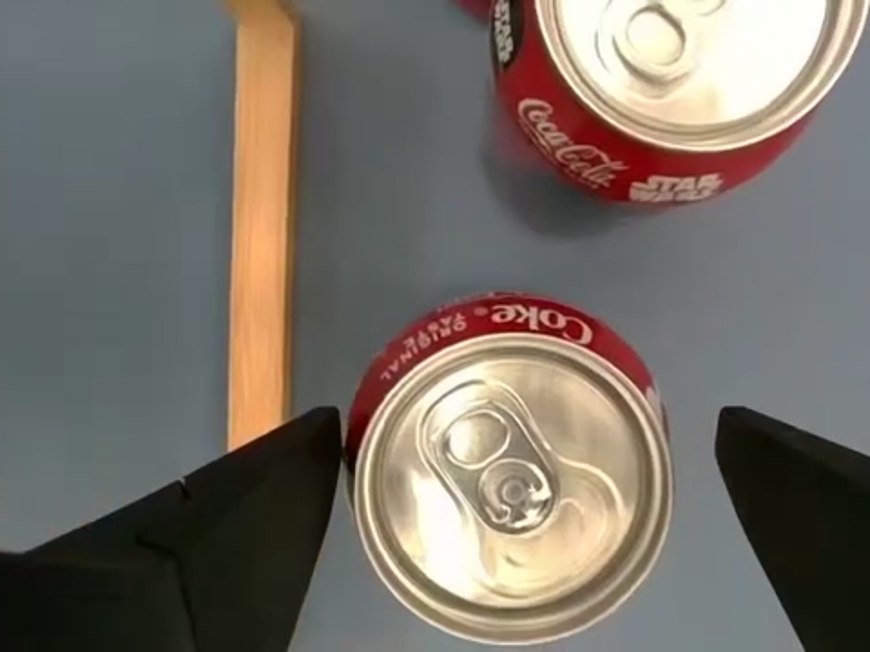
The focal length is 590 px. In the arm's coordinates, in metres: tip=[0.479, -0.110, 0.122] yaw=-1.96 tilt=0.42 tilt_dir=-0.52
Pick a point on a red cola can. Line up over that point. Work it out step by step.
Red cola can: at (508, 479)
Spot straight below the gripper: (530, 434)
Error right in the picture ≈ -0.006 m
Error up in the picture ≈ -0.006 m
Picture right, in the arm's axes = (cos(yaw), sin(yaw)) = (cos(-1.96), sin(-1.96)) = (-0.379, -0.925)
Picture up, in the arm's axes = (-sin(yaw), cos(yaw)) = (0.925, -0.379)
Move = error right × picture right + error up × picture up = -0.006 × (-0.379, -0.925) + (-0.006) × (0.925, -0.379) = (-0.003, 0.008) m
Target = tip + move = (0.479, -0.110) + (-0.003, 0.008) = (0.476, -0.102) m
Length of the move = √((-0.003)² + 0.008²) = 0.009 m
Lined up already (within 0.02 m)? 0.009 < 0.02, so yes
